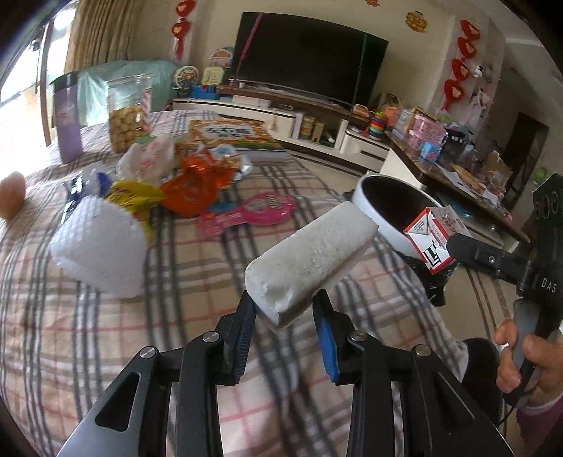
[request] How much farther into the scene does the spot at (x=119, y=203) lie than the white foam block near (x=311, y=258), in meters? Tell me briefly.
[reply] Just about 0.055 meters.
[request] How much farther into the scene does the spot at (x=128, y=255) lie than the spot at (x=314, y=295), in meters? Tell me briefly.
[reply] Just about 0.035 meters.
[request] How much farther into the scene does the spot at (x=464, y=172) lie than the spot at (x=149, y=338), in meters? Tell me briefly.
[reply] Just about 0.792 meters.
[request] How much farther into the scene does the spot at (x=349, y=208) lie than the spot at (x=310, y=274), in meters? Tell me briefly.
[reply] Just about 0.028 meters.
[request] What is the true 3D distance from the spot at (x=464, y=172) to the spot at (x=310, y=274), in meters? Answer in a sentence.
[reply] My estimate is 1.418 meters.
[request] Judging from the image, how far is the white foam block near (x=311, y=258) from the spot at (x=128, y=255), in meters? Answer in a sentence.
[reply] They're about 0.139 meters apart.
